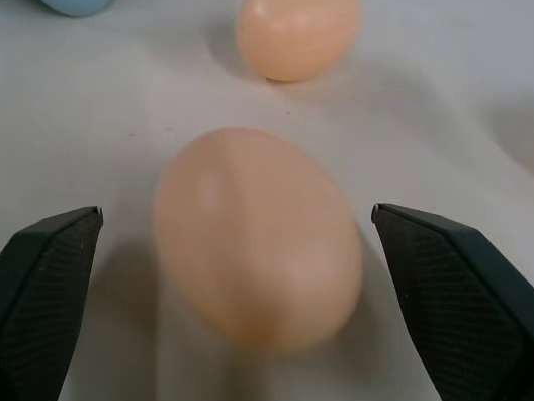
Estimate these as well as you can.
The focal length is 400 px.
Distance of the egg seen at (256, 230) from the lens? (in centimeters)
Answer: ~7.8 centimeters
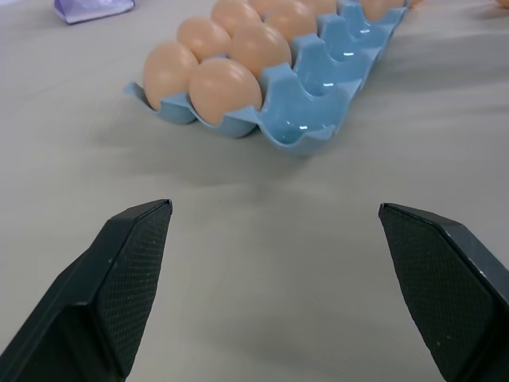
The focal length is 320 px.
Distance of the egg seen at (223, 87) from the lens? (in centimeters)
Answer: ~18.5 centimeters
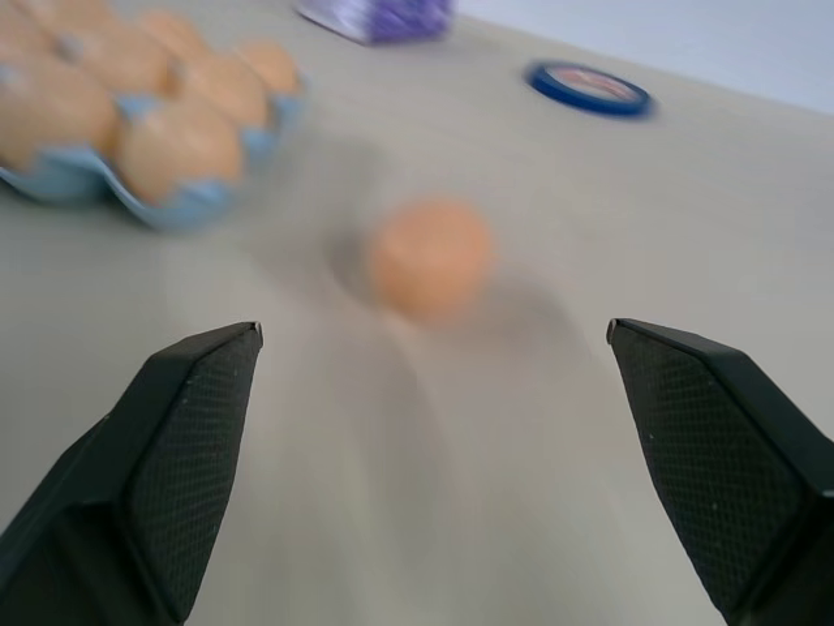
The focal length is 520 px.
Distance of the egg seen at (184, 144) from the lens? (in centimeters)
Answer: ~17.8 centimeters
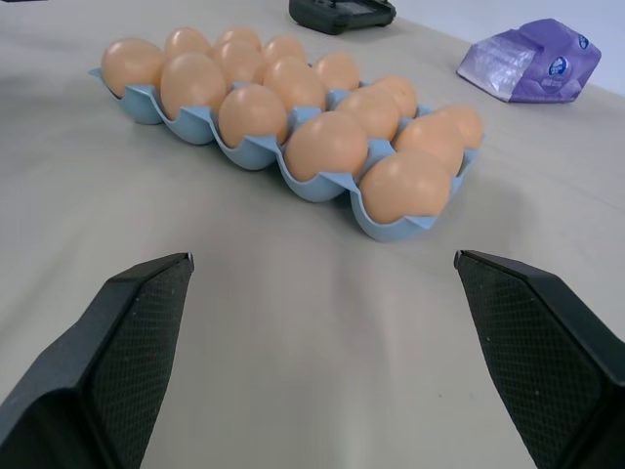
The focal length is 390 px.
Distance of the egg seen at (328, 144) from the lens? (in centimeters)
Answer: ~20.7 centimeters
